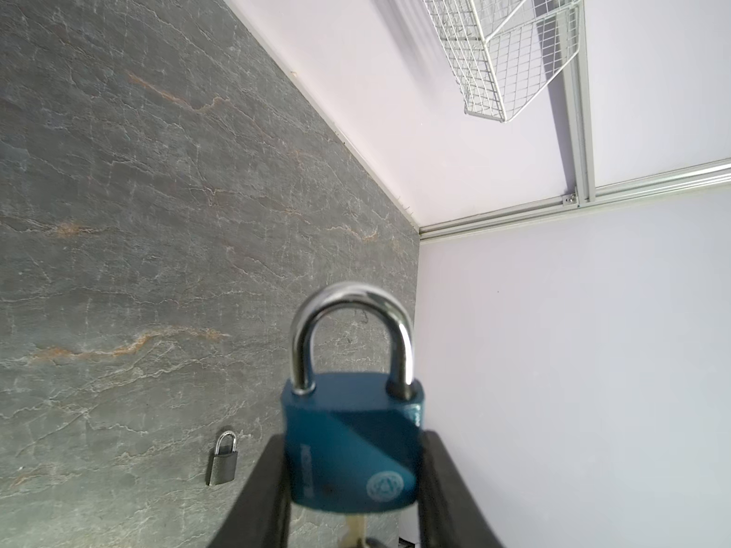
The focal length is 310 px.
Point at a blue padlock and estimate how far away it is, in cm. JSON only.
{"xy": [355, 414], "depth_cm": 7.8}
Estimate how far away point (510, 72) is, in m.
0.497
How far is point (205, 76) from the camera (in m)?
0.401
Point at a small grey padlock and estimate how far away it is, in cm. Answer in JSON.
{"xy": [225, 458], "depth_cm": 36.0}
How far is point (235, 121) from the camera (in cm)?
43.1
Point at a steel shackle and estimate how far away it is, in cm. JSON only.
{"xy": [349, 294], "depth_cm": 7.5}
